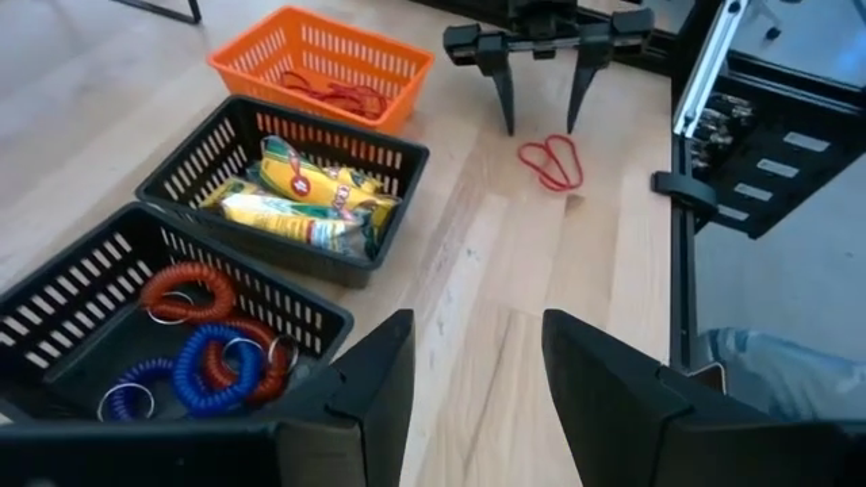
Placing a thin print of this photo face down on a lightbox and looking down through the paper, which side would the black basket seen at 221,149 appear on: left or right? right
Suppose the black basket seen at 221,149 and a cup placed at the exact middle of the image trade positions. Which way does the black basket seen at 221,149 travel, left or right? right
